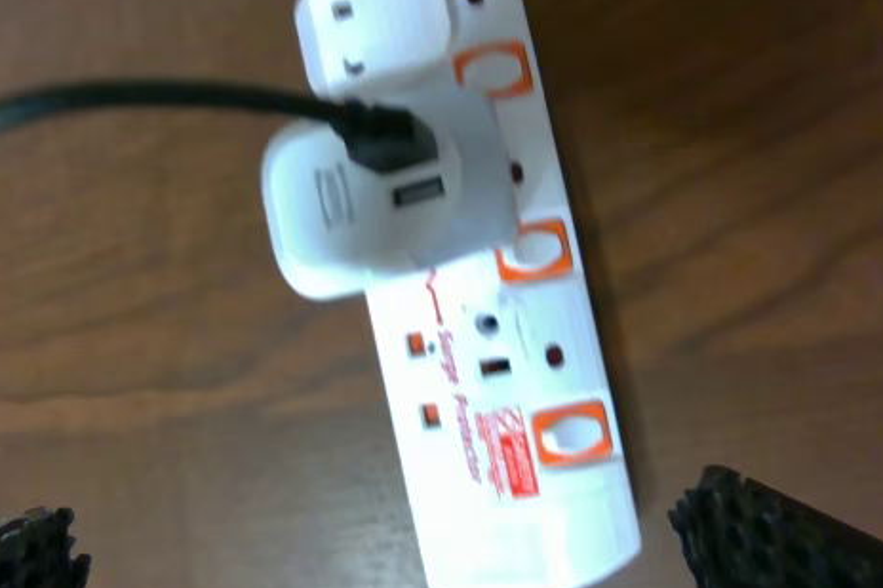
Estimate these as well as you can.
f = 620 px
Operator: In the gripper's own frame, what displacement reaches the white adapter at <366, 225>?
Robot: Right: 0.3 centimetres, up: 2.6 centimetres, forward: 8.4 centimetres.
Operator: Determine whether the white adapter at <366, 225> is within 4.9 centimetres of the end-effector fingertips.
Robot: No.
